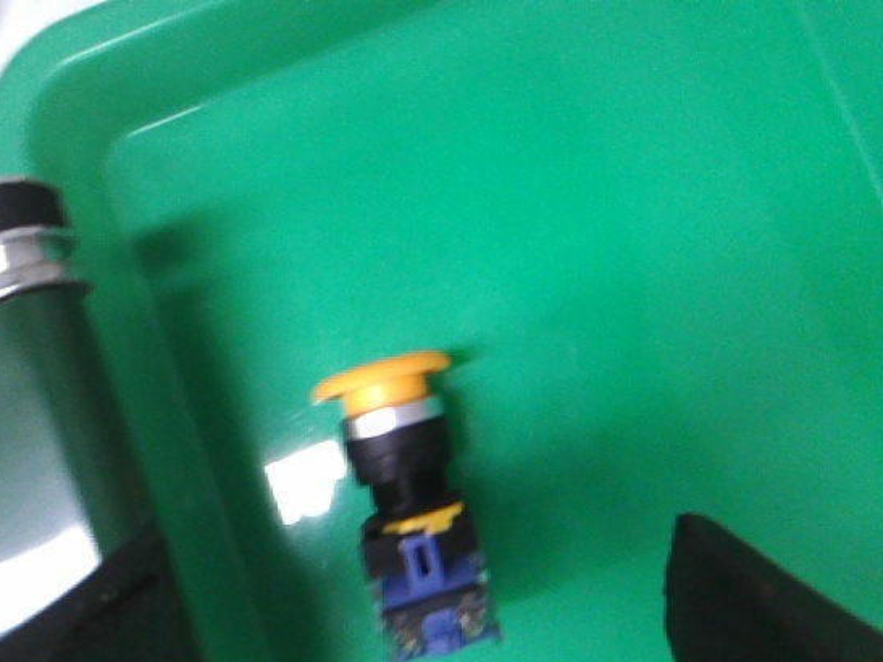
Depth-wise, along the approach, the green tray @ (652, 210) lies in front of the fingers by 15.2 centimeters.
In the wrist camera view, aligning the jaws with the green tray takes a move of 7.1 centimeters to the right and 3.0 centimeters up.
